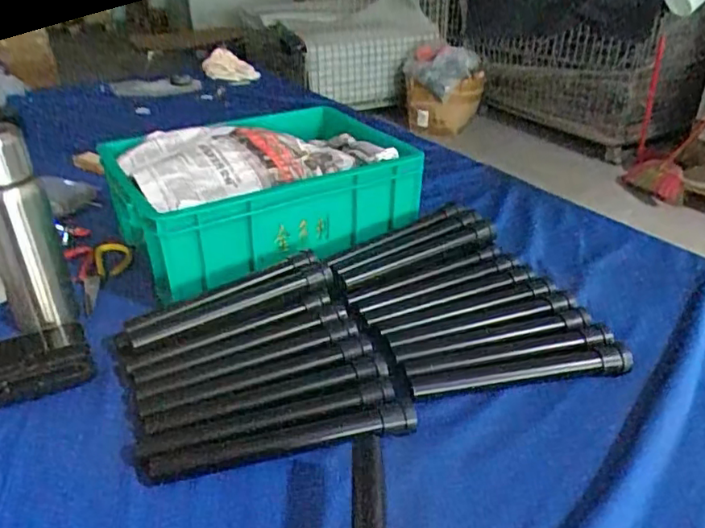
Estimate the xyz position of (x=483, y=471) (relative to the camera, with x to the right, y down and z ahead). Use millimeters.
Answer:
(120, 190, 520)

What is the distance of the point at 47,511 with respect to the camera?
20.25 inches

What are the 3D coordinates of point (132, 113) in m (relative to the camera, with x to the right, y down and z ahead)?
(-0.510, -0.351, 1.335)

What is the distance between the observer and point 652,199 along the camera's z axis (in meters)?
2.468

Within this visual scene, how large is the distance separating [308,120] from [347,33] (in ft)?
4.299

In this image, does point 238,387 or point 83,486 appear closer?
point 83,486

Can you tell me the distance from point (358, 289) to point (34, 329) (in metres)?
0.389

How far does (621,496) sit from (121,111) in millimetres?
1294

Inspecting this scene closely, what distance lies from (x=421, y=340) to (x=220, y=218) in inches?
10.85

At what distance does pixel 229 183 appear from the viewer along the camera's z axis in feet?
2.359

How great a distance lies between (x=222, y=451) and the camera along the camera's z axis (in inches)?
20.52

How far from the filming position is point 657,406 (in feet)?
1.869

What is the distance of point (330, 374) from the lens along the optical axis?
598 millimetres

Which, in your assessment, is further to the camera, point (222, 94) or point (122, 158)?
point (222, 94)

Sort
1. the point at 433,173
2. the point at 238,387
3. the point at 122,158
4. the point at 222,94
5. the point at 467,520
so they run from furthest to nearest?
the point at 222,94 → the point at 433,173 → the point at 122,158 → the point at 238,387 → the point at 467,520

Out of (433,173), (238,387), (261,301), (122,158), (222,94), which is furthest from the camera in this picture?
(222,94)

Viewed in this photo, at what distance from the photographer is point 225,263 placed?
725 mm

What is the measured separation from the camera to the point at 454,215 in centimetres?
82.7

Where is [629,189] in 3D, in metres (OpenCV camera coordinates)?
(1.220, -0.328, 2.486)

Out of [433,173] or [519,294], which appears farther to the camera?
[433,173]

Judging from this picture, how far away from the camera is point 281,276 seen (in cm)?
69.7

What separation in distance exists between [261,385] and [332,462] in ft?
0.371

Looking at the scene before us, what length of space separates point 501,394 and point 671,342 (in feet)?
0.765
